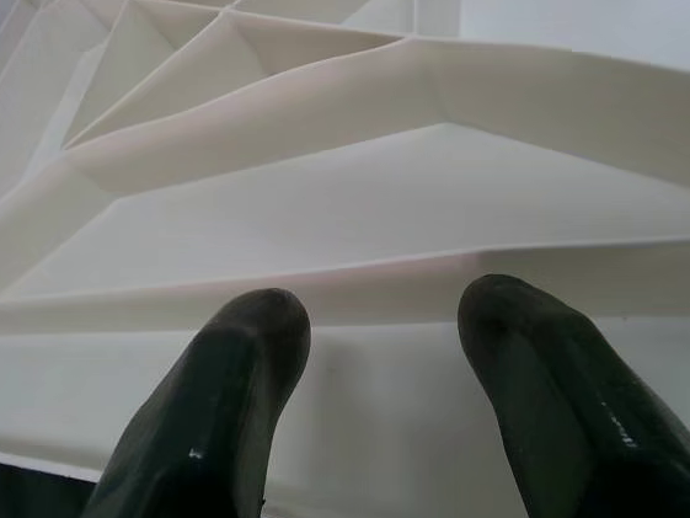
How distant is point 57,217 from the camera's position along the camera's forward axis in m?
0.218

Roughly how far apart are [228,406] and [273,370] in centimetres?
1.9

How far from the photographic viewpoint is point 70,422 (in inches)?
6.30

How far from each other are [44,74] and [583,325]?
31.0 cm

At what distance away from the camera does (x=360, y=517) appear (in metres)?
0.103

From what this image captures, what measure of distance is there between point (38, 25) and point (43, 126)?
0.061 metres

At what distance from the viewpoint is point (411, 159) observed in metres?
0.159

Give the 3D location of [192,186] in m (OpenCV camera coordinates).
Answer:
(-0.063, -0.030, 0.204)

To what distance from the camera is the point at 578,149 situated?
5.20 inches

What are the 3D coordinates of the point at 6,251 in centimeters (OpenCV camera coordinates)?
(-14.8, -0.3, 21.5)

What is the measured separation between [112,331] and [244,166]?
0.077 metres

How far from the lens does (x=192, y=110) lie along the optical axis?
180 millimetres

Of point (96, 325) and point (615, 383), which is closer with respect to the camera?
point (615, 383)

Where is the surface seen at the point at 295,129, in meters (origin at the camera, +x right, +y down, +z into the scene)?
(-0.017, -0.045, 0.173)

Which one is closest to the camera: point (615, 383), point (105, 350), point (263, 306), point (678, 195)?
point (615, 383)

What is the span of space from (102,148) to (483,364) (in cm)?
17.1

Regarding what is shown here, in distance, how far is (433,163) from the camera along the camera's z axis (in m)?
0.155

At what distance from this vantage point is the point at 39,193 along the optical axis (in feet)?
0.698

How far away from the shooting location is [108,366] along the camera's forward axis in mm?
166

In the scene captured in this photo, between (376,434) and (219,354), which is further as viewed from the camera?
(376,434)

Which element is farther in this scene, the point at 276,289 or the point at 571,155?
the point at 571,155

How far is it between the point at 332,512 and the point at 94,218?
0.178m

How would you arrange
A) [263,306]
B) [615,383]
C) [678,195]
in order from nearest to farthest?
[615,383] → [263,306] → [678,195]
